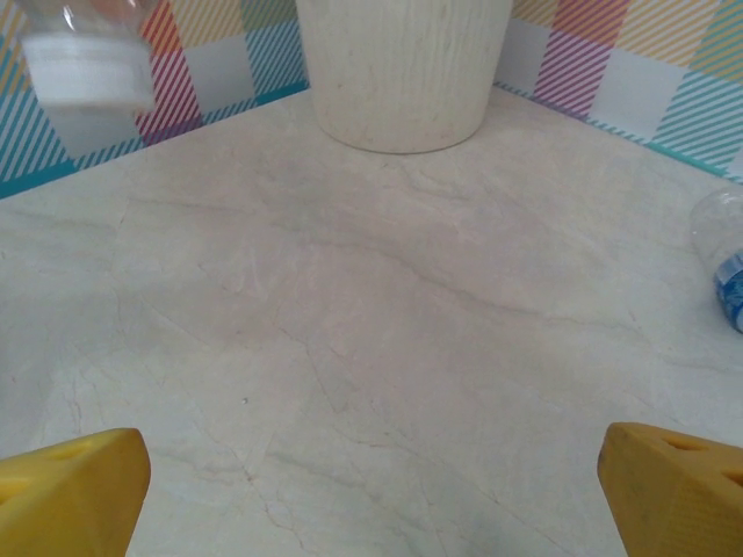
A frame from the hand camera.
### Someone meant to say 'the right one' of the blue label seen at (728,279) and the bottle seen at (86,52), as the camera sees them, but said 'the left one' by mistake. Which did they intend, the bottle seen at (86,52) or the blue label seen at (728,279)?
The blue label.

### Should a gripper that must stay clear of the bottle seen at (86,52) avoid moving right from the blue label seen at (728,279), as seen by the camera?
No.

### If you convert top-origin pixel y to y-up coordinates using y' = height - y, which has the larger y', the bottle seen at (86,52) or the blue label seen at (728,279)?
The bottle.

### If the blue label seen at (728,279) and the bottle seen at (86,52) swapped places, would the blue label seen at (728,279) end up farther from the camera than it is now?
No.

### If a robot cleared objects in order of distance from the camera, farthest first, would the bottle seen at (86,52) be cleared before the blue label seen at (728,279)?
No.

